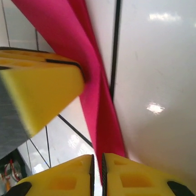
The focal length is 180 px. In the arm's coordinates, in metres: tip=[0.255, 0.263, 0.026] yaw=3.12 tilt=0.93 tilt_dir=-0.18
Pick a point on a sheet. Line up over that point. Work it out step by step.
Sheet: pixel (65, 26)
Where the gripper would land: (119, 152)
Error right in the image ≈ -0.038 m
Error up in the image ≈ 0.067 m
Image right, in the arm's axes = (cos(yaw), sin(yaw)) = (cos(3.12), sin(3.12)) = (-1.000, 0.022)
Image up, in the arm's axes = (-sin(yaw), cos(yaw)) = (-0.022, -1.000)
Move = error right × image right + error up × image up = -0.038 × (-1.000, 0.022) + 0.067 × (-0.022, -1.000) = (0.037, -0.068) m
Goal = tip + move = (0.255, 0.263) + (0.037, -0.068) = (0.292, 0.195) m
Distance to move = √(0.037² + (-0.068)²) = 0.077 m
Lined up before the move (within 0.02 m)? 0.077 ≥ 0.02, so no
